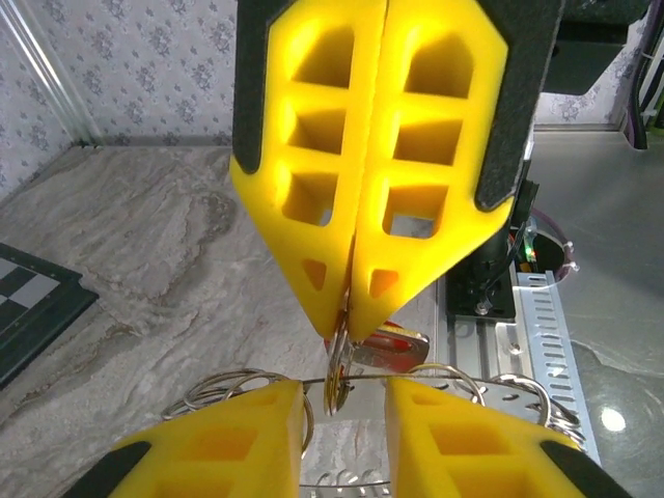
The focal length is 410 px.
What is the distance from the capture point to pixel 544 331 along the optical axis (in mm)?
409

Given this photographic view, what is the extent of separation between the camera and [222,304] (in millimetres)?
477

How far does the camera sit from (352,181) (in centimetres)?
7.2

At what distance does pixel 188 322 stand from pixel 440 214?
0.441 meters

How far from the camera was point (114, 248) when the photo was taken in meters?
0.569

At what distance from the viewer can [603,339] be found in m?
0.395

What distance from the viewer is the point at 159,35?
0.698 metres

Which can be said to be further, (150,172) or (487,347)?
(150,172)

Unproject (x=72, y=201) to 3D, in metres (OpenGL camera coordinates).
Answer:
(-0.436, 0.079, -0.663)

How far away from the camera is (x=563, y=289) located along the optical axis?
44.2 cm

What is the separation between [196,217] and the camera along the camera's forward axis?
59.9 centimetres

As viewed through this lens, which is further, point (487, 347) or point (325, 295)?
point (487, 347)

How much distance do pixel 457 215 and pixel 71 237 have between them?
67.1 centimetres

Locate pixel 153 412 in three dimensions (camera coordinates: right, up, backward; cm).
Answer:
(-17.8, -15.7, -39.0)

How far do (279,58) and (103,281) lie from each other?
1.788 feet

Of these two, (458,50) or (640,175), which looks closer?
(458,50)

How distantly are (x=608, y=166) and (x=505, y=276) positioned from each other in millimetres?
290
